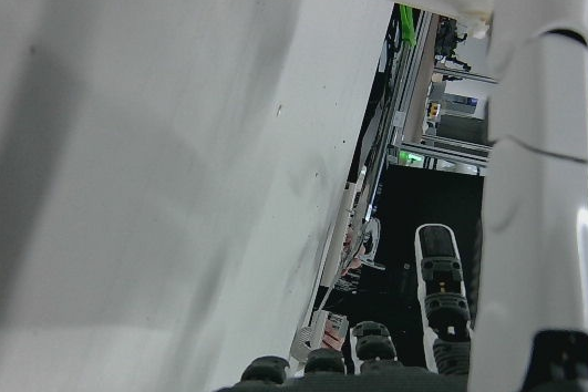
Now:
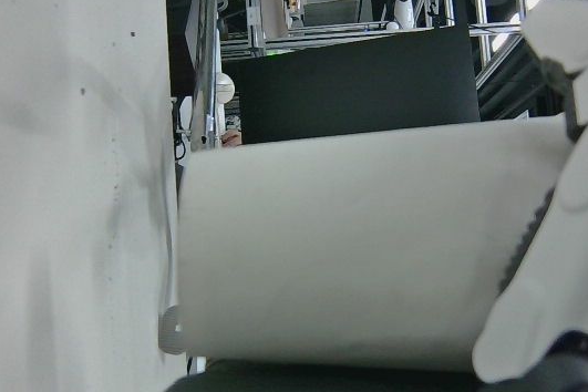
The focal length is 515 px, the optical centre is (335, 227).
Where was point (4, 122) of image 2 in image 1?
[291, 187]
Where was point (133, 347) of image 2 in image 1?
[282, 341]
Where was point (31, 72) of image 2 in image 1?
[305, 162]
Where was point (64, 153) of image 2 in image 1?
[300, 209]
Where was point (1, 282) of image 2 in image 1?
[264, 270]
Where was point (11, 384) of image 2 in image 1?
[249, 326]
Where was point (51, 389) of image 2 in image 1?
[255, 340]
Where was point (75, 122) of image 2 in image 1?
[309, 192]
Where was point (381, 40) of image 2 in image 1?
hidden
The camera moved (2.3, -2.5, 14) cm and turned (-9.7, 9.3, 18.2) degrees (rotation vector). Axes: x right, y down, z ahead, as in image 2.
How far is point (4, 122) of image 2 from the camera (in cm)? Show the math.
Same point in image 1: (291, 187)
Lens distortion: small
Corrected for the turn = (291, 187) rotated by (9.7, -9.3, -18.2) degrees = (178, 127)
Shift in x = 178 - 4 = 174 px
Pixels from centre = 178 - 335 = -157 px
Depth = (focal length · move right - pixels from centre · move ahead) / shift = (515 · 2.3 - (-157) · 14) / 174 = (1184.5 - (-2198)) / 174 = 3382.5 / 174 = 19.4 cm
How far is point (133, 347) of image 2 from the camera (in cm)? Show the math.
Same point in image 1: (282, 341)
Lens distortion: small
Corrected for the turn = (282, 341) rotated by (9.7, -9.3, -18.2) degrees = (224, 279)
Shift in x = 224 - 133 = 91 px
Pixels from centre = 224 - 335 = -111 px
Depth = (focal length · move right - pixels from centre · move ahead) / shift = (515 · 2.3 - (-111) · 14) / 91 = (1184.5 - (-1554)) / 91 = 2738.5 / 91 = 30.1 cm
